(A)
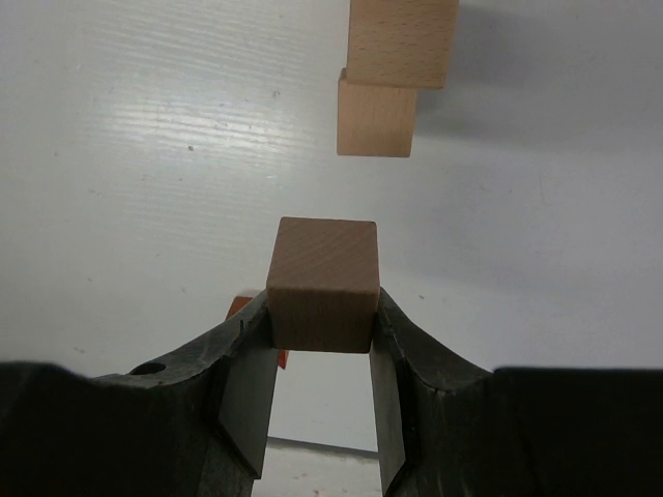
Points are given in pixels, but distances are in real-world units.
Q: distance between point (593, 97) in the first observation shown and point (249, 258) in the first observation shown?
230 mm.
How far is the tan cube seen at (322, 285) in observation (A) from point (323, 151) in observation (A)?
149 mm.
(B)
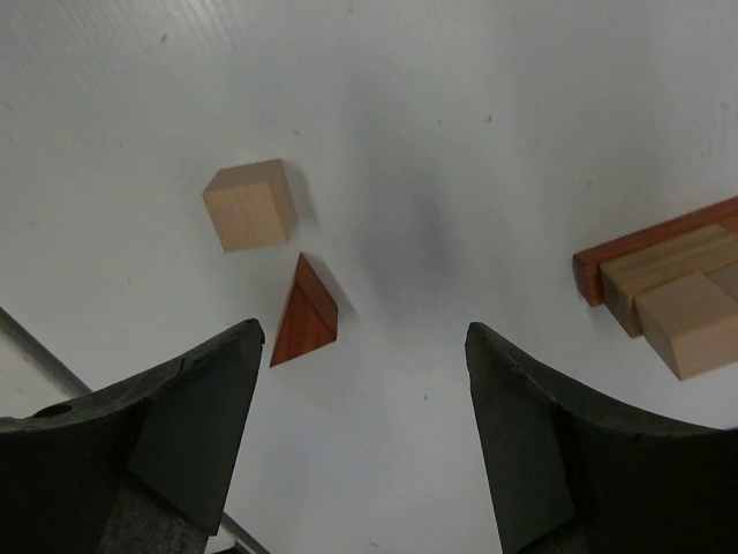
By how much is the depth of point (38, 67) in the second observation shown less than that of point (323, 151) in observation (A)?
57 mm.
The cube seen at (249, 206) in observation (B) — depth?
192 mm.
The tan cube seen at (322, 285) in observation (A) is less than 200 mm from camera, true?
Yep.
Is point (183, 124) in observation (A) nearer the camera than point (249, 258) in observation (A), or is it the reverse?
Point (183, 124) in observation (A).
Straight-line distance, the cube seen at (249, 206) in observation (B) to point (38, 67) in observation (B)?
103 mm.
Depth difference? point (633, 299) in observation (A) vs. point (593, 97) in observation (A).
68 mm.
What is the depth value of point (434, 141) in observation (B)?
211 mm.
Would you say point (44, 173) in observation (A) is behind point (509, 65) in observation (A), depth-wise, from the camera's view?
Yep.
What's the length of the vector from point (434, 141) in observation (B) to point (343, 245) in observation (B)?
70 mm.
